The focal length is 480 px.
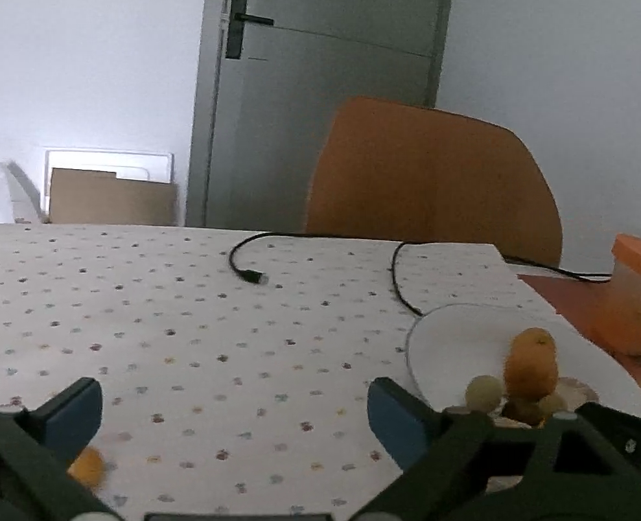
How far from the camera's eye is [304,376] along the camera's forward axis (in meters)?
0.318

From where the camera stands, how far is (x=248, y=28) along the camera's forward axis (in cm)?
146.9

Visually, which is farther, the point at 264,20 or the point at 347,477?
the point at 264,20

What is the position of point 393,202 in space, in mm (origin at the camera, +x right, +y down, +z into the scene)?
(115, -90, 746)

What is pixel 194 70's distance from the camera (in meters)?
1.505

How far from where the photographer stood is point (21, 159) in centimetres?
144.7

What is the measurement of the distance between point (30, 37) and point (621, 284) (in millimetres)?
1723

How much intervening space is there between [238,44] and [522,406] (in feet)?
4.916

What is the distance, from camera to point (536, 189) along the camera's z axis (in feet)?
2.561

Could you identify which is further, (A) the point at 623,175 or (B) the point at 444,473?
(A) the point at 623,175

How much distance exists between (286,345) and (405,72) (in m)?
1.561

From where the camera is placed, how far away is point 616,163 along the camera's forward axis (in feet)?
3.092

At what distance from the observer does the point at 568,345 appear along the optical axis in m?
0.366

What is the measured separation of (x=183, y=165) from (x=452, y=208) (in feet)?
3.650

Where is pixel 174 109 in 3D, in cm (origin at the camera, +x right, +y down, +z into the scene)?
(-48.6, -52.1, 154.1)

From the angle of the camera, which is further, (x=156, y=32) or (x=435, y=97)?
(x=435, y=97)

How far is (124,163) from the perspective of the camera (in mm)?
1540

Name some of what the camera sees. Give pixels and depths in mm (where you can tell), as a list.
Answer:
- dotted tablecloth [144, 305]: 361 mm
- orange chair [430, 173]: 784 mm
- small orange fruit [86, 464]
- black cable [250, 275]
- plate [450, 348]: 345 mm
